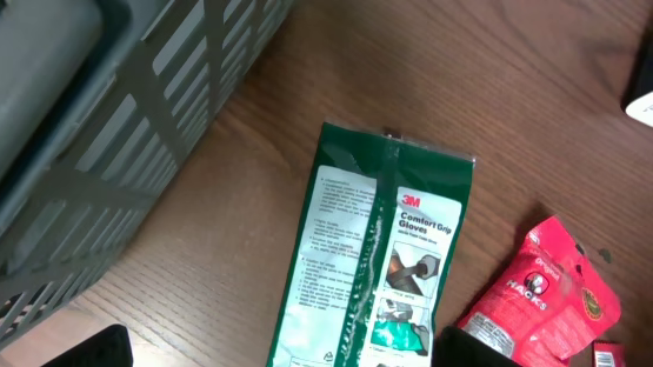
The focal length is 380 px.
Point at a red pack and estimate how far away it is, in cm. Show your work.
Pixel: (550, 306)
Endpoints: (506, 271), (593, 339)
Apparent size = √((593 − 506)² + (339 − 271)²) = 110 px
Real size ≈ 9.2 cm
Distance from the camera = focal length × real size / apparent size = 380 × 9.2 / 110 = 31.8 cm
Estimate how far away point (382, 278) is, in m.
0.312
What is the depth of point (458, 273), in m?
0.337
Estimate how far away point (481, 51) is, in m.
0.356
